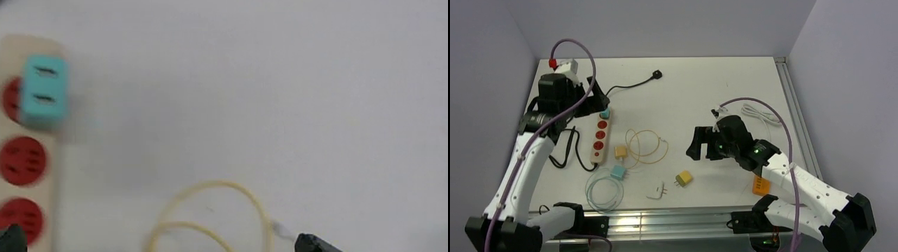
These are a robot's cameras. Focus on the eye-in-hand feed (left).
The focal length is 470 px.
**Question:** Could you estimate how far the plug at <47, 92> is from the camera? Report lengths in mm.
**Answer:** 316 millimetres

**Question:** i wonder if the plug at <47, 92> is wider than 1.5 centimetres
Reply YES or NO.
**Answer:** YES

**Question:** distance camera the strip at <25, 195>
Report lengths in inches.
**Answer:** 13.3 inches

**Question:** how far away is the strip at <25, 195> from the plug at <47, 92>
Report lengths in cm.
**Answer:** 7.7 centimetres

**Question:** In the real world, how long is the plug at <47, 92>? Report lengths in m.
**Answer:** 0.053 metres

